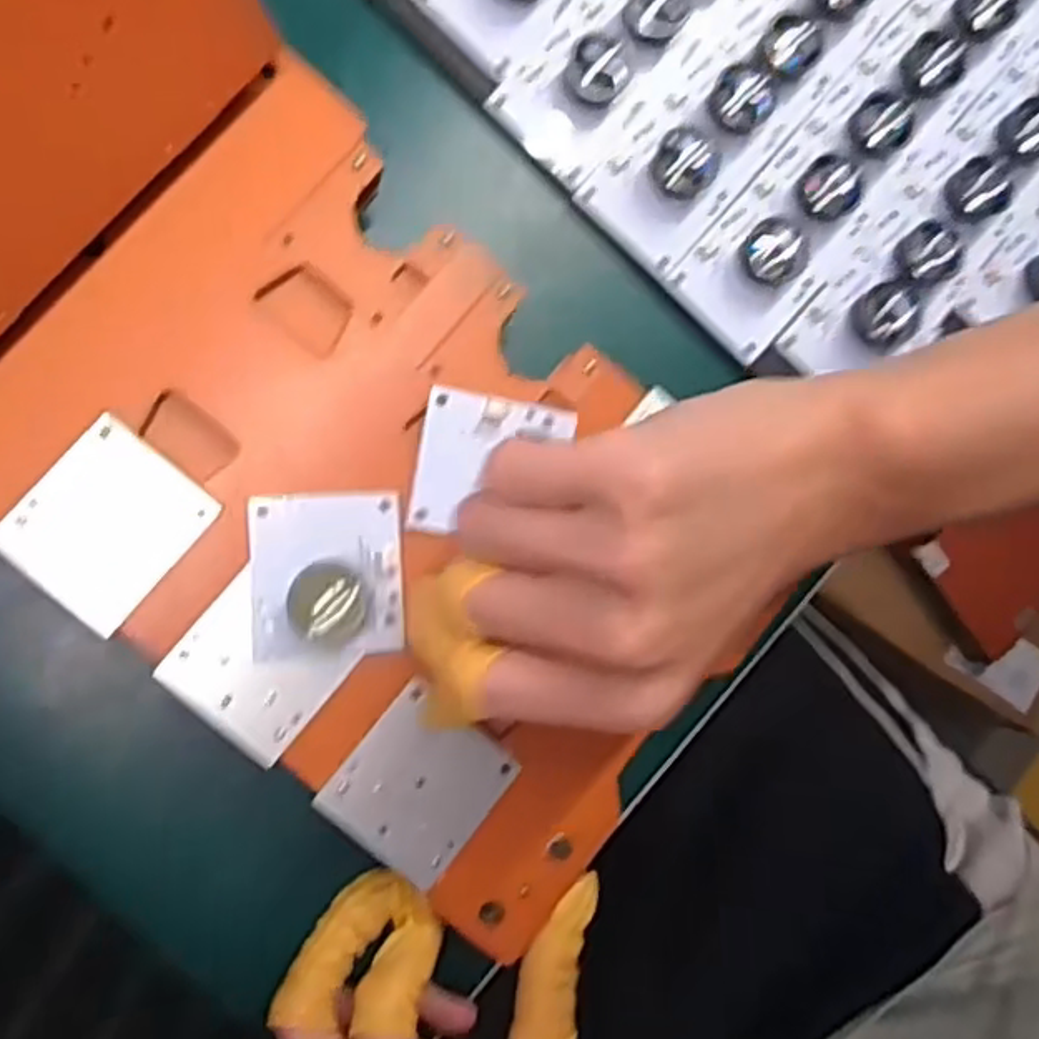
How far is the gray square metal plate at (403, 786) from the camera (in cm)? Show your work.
Opposite edges: (482, 729), (376, 859)
True size ≈ 5.0 cm
Size in pixels = √((482 − 376)² + (859 − 729)²) = 168 px
Focal length ≈ 950 px
Depth = focal length × true size ÷ size in pixels = 950 × 5.0 ÷ 168 = 28.3 cm
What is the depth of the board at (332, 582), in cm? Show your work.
Opposite edges: (325, 493), (325, 653)
True size ≈ 4.7 cm
Size in pixels = 653 − 493 = 160 px
Depth = focal length × true size ÷ size in pixels = 950 × 4.7 ÷ 160 = 27.9 cm
